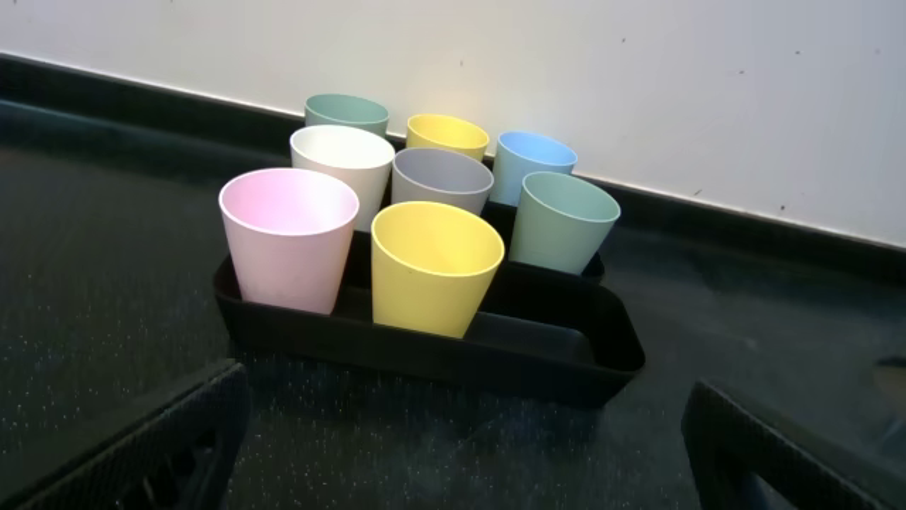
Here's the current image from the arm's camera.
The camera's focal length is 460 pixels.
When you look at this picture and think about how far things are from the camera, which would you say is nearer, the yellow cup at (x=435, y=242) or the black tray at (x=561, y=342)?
yellow cup

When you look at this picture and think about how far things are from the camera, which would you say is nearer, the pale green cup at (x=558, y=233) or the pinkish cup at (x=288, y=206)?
pinkish cup

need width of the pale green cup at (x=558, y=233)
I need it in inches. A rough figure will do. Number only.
3

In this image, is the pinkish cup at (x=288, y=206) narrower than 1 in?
no

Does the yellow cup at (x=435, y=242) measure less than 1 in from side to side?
no

